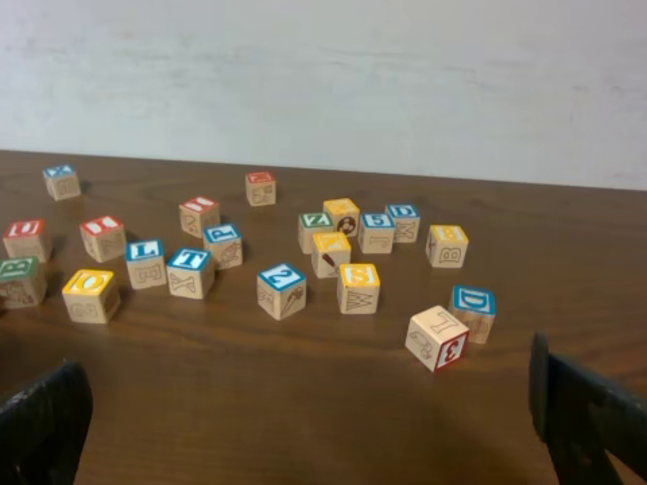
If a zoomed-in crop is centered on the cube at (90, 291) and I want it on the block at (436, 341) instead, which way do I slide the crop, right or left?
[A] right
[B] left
A

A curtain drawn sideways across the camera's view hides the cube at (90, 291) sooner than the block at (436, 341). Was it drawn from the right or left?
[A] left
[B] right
A

